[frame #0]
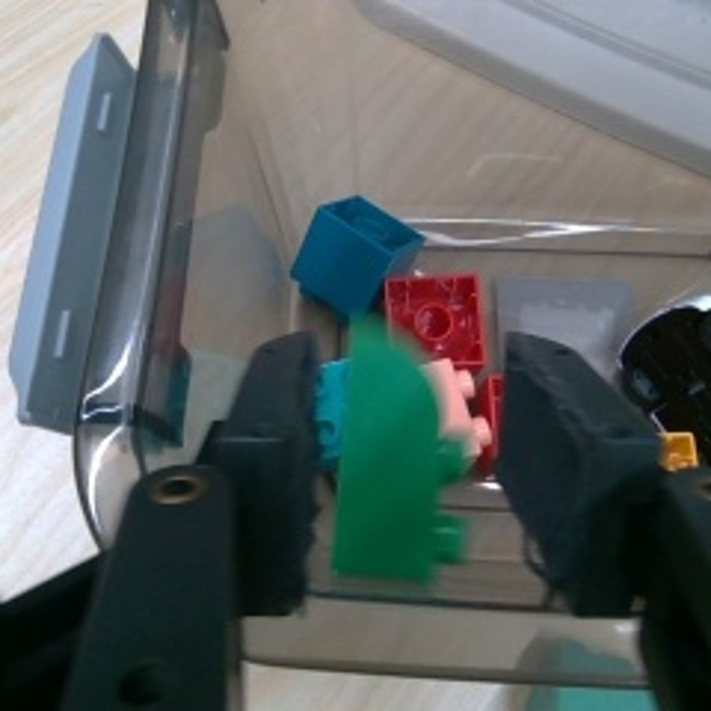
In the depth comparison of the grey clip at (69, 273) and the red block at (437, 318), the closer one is the grey clip.
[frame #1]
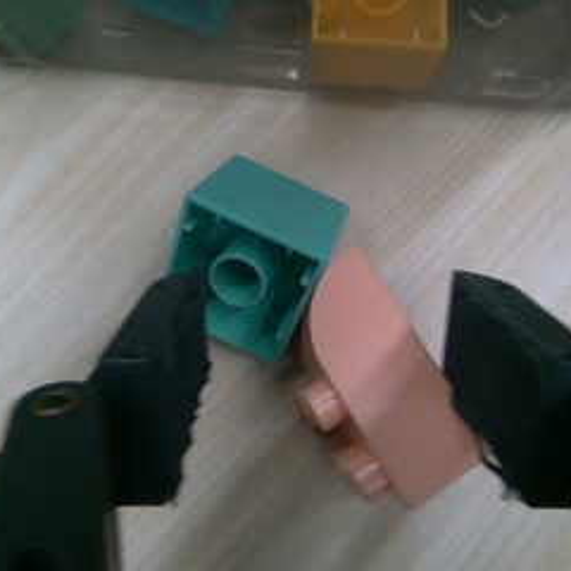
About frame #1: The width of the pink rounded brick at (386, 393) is 1.0 inches.
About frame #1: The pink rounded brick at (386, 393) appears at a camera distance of 3.6 inches.
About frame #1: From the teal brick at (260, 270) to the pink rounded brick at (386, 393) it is 1.3 inches.
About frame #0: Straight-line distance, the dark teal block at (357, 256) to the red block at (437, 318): 1.3 inches.
